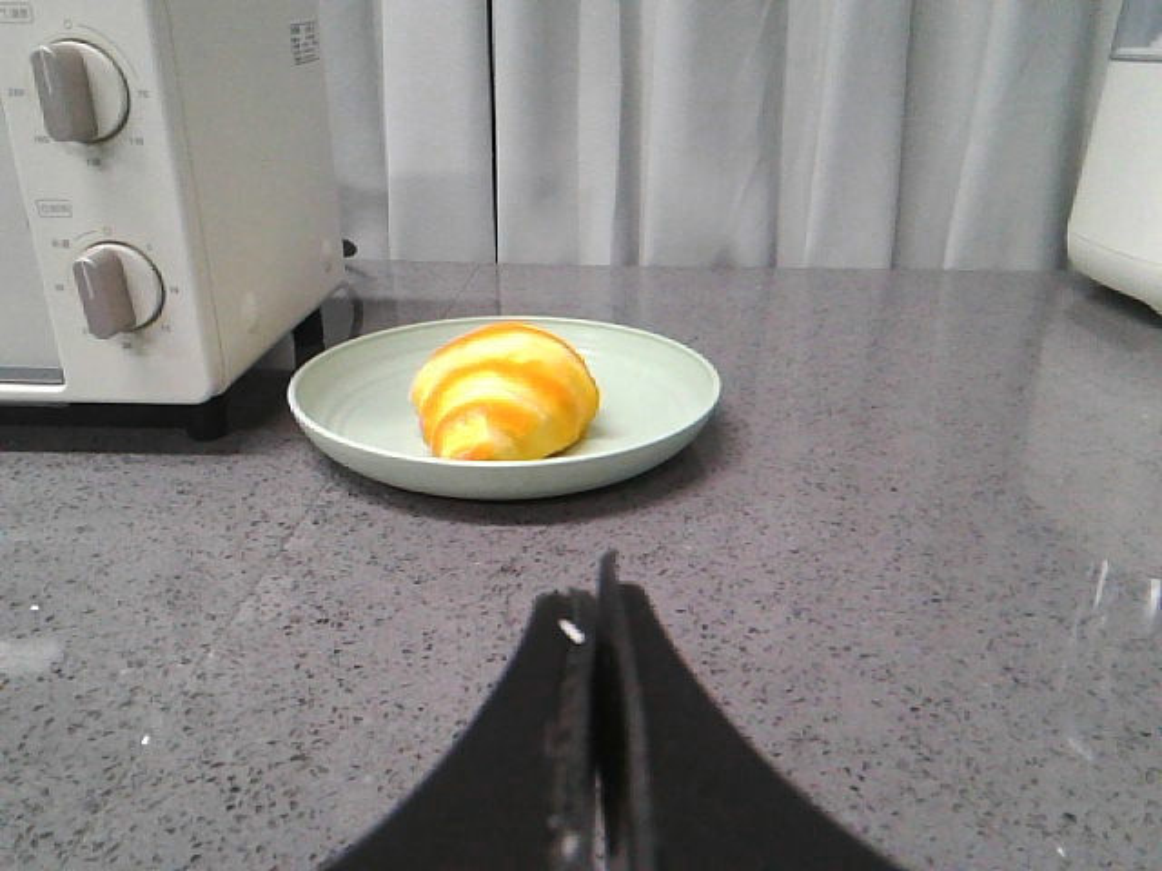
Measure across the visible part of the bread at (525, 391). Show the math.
Actual span: about 8.2 cm
Edge pixels: (411, 391), (598, 391)
Span in pixels = 598 - 411 = 187 px
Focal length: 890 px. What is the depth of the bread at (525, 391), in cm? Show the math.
Distance = focal length * actual span / span in pixels = 890 * 8.2 / 187 = 39.0 cm
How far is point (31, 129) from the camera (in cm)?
33.8
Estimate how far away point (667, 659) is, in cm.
9.3
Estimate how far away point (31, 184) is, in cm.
34.7
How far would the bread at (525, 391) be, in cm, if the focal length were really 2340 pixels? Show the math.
Distance = focal length * actual span / span in pixels = 2340 * 8.2 / 187 = 102.6 cm
